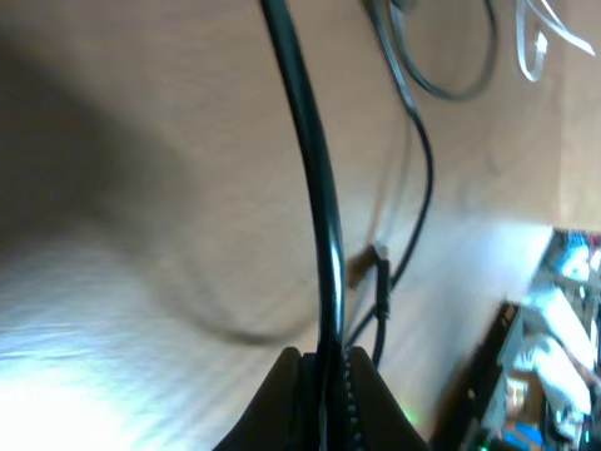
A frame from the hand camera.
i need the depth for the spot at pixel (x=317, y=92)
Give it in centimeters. 17.7 cm
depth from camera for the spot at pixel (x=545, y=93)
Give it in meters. 0.553 m
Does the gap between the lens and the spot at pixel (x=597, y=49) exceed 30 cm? yes
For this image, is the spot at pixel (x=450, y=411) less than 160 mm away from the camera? no
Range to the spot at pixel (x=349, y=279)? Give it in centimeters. 21.4 cm
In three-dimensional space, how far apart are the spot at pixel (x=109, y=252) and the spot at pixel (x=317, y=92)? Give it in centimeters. 10.8 cm
